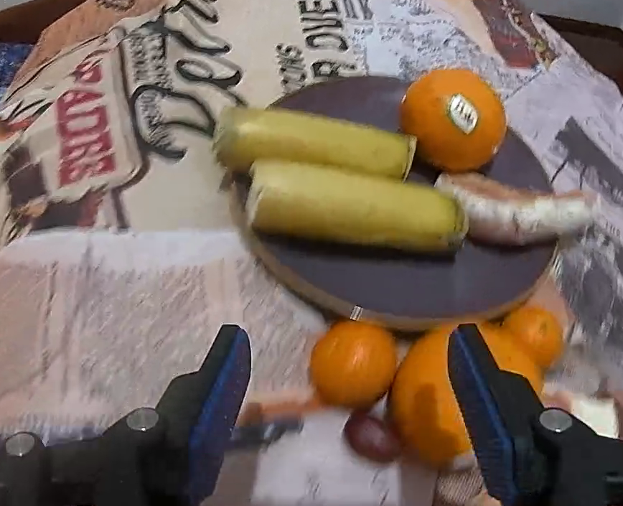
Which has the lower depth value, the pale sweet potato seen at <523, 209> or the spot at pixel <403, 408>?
the spot at pixel <403, 408>

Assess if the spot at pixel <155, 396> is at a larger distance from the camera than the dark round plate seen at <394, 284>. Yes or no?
no

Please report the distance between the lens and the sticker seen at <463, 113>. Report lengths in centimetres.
22.8 cm

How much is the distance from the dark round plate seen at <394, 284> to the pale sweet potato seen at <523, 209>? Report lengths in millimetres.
80 mm

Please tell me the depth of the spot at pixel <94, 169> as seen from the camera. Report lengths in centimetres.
24.3 cm

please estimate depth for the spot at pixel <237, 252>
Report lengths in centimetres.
22.3 cm

